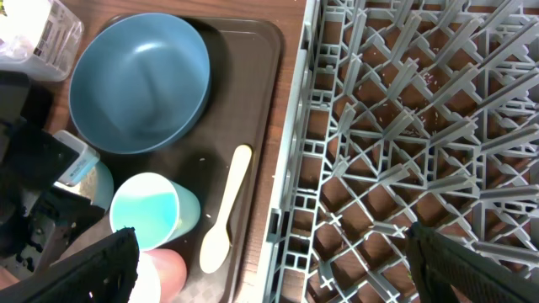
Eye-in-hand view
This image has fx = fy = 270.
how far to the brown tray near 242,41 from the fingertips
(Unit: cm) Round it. roughly 36 cm
